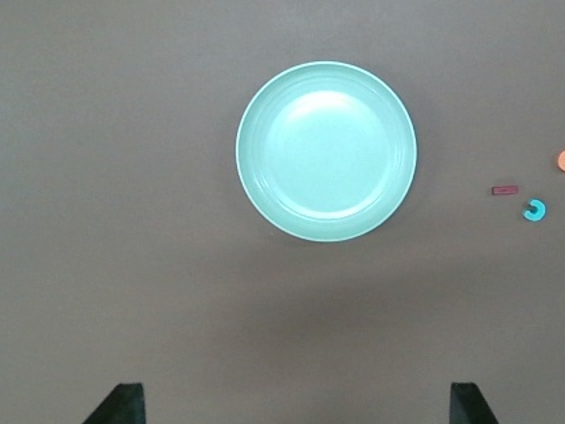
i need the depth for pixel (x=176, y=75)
Pixel (x=176, y=75) has a depth from the camera of 58.6 centimeters.

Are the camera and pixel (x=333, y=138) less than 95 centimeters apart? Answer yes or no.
yes

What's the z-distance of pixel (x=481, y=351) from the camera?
The estimated depth of pixel (x=481, y=351) from the camera is 60.9 centimeters.

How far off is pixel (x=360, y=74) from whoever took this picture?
The z-distance from the camera to pixel (x=360, y=74) is 54.3 centimeters.

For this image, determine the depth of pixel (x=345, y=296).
Judging by eye, pixel (x=345, y=296) is 61.4 centimeters from the camera.

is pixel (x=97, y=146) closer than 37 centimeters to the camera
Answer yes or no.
no

